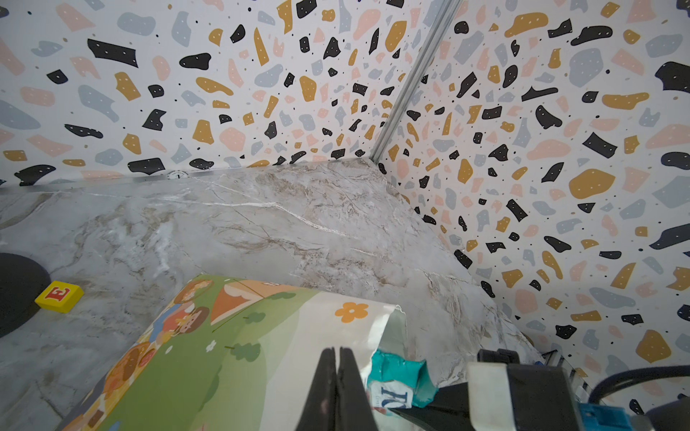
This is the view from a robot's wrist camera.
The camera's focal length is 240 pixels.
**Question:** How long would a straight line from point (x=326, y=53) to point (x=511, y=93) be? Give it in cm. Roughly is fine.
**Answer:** approximately 44 centimeters

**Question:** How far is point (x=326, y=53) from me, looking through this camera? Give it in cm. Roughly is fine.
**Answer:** approximately 54 centimeters

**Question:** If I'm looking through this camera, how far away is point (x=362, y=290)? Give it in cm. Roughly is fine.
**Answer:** approximately 50 centimeters

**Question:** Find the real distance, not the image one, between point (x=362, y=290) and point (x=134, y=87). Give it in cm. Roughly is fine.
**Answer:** approximately 52 centimeters

